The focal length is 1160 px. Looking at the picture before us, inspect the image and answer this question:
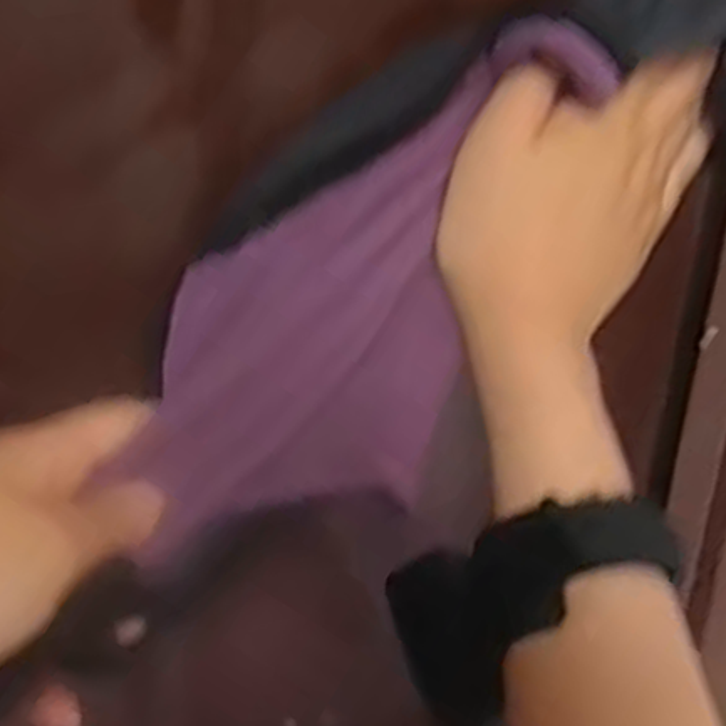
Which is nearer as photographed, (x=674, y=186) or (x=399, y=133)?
(x=399, y=133)

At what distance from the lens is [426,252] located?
0.380 m

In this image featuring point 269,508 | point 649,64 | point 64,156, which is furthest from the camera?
point 649,64

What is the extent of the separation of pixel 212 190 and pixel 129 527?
128mm

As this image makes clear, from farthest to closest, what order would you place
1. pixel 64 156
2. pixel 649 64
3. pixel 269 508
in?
1. pixel 649 64
2. pixel 64 156
3. pixel 269 508

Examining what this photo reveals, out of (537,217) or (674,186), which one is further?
(674,186)

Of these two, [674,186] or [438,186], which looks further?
[674,186]

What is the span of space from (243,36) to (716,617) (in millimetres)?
296

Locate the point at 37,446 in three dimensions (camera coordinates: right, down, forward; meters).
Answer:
(-0.080, 0.021, 0.278)

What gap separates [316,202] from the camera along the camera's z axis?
35.8 centimetres

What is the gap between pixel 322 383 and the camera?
338 mm

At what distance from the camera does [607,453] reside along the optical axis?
343 millimetres

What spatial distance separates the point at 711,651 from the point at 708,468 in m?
0.090

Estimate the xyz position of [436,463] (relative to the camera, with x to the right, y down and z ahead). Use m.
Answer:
(0.028, 0.039, 0.448)

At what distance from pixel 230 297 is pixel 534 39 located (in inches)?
4.88

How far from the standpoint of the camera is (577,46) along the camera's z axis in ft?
1.208

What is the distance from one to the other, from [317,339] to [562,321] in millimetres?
85

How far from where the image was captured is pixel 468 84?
1.225 ft

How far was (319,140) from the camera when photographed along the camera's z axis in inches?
14.36

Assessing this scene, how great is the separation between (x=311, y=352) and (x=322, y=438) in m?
0.026

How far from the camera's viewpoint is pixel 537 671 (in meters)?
0.307

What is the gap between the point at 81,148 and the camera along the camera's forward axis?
354 millimetres

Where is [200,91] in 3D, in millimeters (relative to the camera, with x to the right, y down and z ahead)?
(-51, -85, 364)
